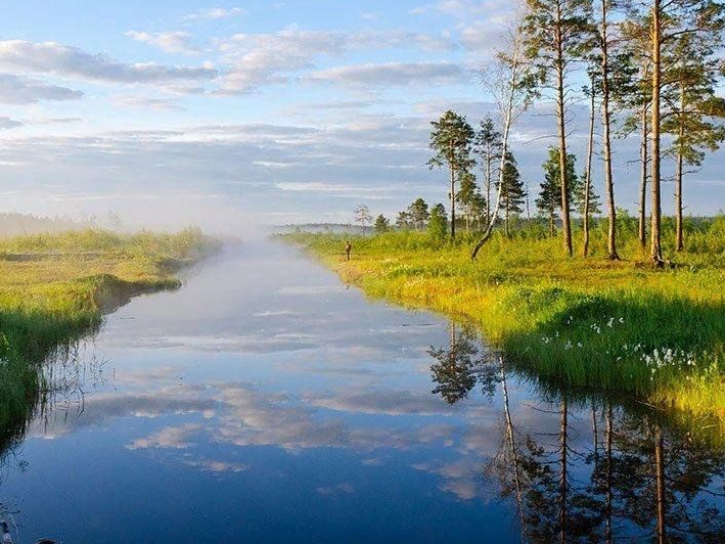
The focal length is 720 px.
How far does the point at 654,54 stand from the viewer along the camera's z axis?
30869mm

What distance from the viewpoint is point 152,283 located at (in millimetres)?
35855

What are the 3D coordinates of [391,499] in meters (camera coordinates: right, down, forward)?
(0.31, 2.78, 9.25)

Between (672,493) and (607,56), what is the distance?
31.1 meters

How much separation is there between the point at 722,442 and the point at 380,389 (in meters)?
6.14

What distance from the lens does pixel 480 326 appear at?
22.8 meters

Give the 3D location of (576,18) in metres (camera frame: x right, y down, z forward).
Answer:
(10.66, -12.79, 36.96)

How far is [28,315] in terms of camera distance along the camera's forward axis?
19.0 meters

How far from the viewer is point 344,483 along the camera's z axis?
9822 millimetres

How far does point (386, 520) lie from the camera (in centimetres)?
858

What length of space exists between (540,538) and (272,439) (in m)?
4.91

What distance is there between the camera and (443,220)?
6233 cm

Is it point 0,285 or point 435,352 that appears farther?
point 0,285

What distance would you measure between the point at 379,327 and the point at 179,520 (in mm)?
15198

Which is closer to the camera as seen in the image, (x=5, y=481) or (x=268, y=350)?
(x=5, y=481)

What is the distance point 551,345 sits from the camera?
54.6ft

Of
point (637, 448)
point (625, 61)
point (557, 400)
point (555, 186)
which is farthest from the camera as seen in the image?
point (555, 186)

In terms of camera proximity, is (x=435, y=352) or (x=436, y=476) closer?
(x=436, y=476)

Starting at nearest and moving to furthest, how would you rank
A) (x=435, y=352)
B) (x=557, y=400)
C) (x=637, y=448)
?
(x=637, y=448) → (x=557, y=400) → (x=435, y=352)

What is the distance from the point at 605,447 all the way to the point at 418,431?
280cm

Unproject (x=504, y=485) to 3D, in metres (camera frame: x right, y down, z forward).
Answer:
(1.76, 2.68, 9.71)

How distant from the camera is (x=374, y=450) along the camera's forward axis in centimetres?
1121

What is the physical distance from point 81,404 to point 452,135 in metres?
52.2
